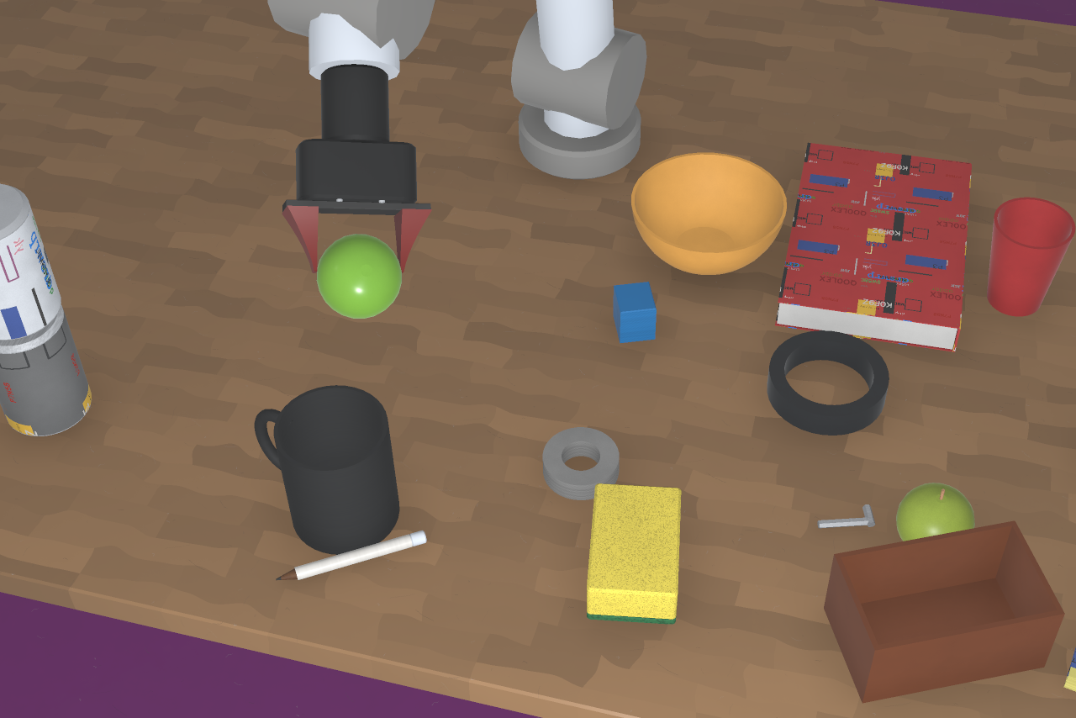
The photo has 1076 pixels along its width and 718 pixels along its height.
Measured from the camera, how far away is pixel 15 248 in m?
1.195

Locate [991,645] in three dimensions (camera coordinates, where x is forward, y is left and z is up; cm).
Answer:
(110.7, -32.5, -20.5)

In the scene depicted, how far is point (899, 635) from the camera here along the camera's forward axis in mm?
1165

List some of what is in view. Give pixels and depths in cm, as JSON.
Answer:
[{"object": "hex key", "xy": [851, 522], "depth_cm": 123.7}, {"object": "block", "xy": [634, 312], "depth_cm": 136.4}]

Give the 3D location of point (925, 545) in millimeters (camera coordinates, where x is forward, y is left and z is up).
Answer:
(1147, -288, -138)

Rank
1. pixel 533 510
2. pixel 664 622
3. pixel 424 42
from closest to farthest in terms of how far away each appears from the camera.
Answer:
pixel 664 622, pixel 533 510, pixel 424 42

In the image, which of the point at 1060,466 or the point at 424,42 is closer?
the point at 1060,466

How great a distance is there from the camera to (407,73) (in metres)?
1.685

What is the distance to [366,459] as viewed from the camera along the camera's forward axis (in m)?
1.167

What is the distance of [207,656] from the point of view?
2.062 metres

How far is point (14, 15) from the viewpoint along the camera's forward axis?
1.781 metres

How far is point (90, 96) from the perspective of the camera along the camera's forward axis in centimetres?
166.9

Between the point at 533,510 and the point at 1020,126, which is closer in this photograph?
the point at 533,510

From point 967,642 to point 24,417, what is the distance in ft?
2.565

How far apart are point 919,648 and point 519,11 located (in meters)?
0.949

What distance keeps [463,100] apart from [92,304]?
1.491ft

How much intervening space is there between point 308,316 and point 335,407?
21.2 cm

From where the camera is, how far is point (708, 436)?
131.1cm
